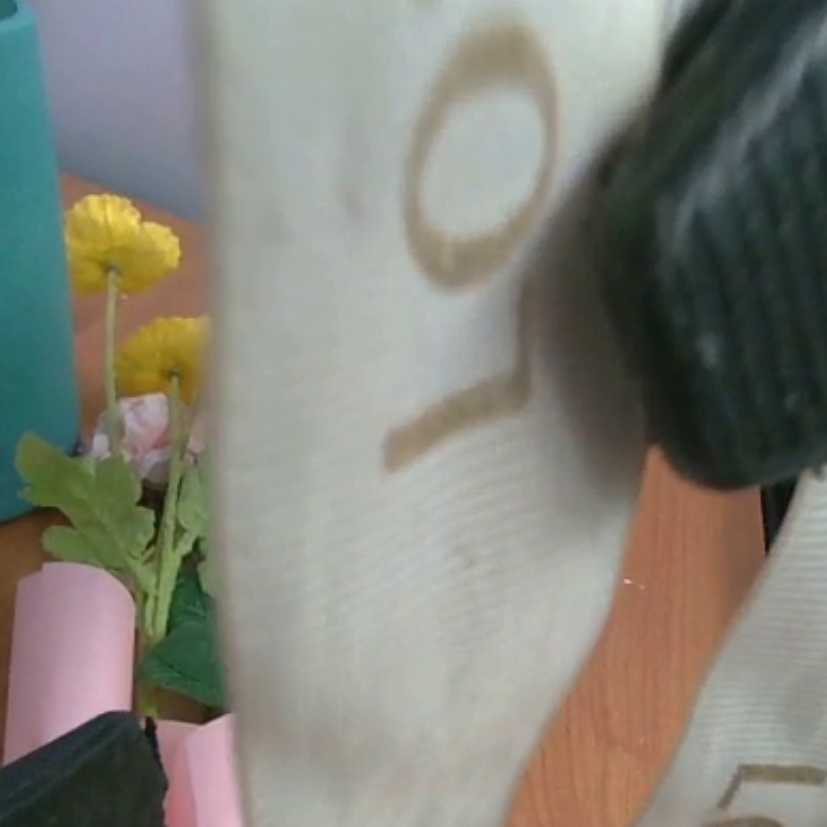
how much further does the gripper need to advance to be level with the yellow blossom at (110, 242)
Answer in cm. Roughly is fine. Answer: It's 37 cm.
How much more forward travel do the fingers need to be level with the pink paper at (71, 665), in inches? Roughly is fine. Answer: That'd be 5 in.
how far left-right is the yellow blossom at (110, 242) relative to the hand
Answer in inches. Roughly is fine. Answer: From here, 9 in left.
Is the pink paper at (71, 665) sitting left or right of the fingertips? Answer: Going by the photo, left.
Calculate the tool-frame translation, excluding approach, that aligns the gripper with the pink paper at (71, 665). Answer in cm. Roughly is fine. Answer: Move 14 cm left and 9 cm down.
